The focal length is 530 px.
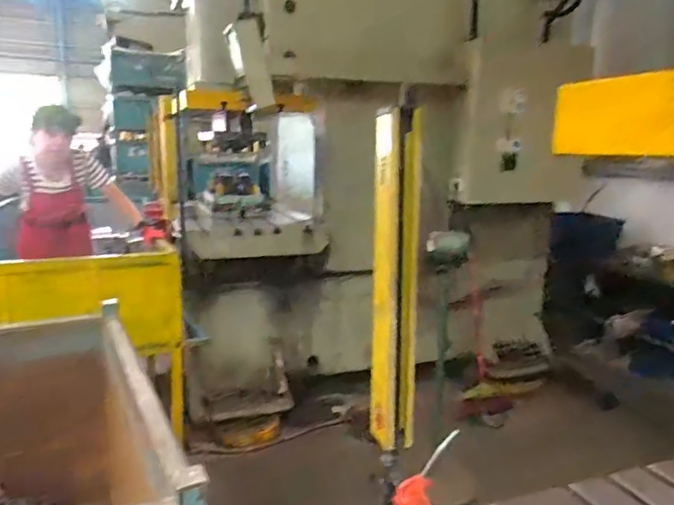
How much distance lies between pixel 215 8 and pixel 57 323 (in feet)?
5.344

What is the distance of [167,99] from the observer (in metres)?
2.063

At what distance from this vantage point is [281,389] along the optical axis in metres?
2.712

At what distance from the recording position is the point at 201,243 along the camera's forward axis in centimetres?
250.6

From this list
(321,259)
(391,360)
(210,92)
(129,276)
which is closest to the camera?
(391,360)

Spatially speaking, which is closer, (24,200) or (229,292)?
(24,200)

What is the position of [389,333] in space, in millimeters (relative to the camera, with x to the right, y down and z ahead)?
(87, 136, 891)

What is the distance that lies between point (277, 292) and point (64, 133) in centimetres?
134.0

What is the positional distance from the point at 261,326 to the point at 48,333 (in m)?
1.253

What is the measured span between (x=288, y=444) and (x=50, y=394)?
0.857 m

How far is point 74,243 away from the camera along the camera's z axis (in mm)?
2262

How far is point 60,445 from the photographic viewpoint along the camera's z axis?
5.530 ft

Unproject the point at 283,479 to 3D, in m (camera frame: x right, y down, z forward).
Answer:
(-0.198, 0.831, 1.914)

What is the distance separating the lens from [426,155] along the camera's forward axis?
275.6 cm

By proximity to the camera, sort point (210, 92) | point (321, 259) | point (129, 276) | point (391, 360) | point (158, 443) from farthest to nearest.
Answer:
point (321, 259) → point (210, 92) → point (129, 276) → point (158, 443) → point (391, 360)

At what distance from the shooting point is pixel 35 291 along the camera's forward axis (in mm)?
1824

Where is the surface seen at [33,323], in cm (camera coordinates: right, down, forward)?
(-100.6, 23.7, 169.1)

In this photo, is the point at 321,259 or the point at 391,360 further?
the point at 321,259

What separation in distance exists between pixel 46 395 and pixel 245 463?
0.725 m

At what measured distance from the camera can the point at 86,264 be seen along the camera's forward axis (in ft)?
6.392

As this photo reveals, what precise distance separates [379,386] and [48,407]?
4.328ft

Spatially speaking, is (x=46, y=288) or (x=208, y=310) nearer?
(x=46, y=288)

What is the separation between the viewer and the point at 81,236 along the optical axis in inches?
88.29
